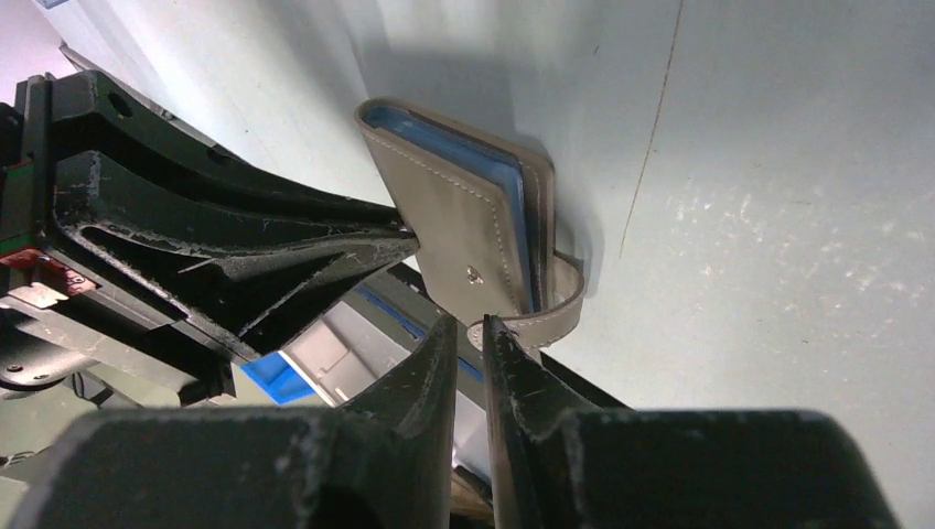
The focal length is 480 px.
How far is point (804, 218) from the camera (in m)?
0.097
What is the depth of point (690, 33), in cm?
8.7
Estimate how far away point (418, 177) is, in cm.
15.8
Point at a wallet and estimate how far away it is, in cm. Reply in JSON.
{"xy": [469, 184], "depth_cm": 13.9}
